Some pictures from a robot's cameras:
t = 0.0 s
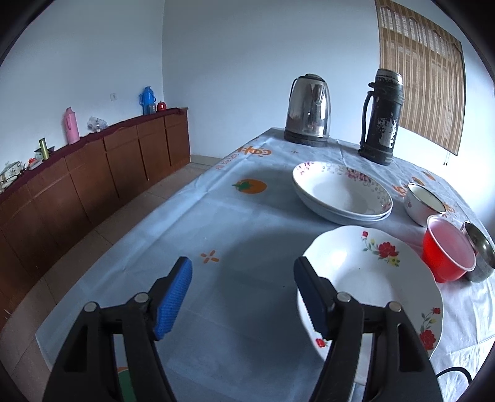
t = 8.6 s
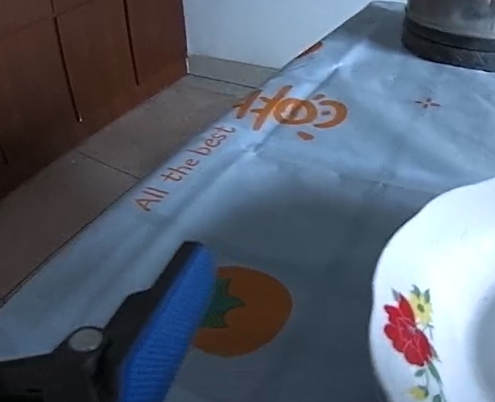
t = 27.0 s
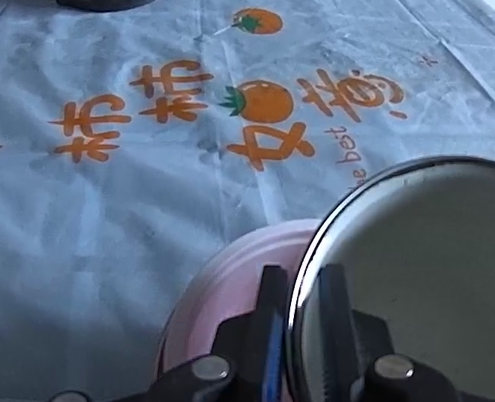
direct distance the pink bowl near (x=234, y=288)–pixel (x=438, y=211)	7.1 centimeters
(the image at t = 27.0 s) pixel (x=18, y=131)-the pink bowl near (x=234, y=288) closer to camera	The pink bowl near (x=234, y=288)
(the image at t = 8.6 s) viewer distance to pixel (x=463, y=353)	14.9 centimeters
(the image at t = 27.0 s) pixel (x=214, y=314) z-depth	14.8 centimeters
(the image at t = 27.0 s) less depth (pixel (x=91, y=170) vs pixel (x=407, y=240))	Pixel (x=407, y=240)
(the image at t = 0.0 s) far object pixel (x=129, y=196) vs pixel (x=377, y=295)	Pixel (x=129, y=196)
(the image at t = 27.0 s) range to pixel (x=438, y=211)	12.9 centimeters
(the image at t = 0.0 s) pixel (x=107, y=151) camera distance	132.1 centimeters
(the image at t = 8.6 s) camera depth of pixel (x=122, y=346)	8.1 centimeters
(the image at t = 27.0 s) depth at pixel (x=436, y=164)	12.4 centimeters
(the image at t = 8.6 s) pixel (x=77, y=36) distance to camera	175.7 centimeters
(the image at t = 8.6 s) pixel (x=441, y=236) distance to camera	17.5 centimeters
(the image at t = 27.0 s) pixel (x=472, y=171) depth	12.4 centimeters
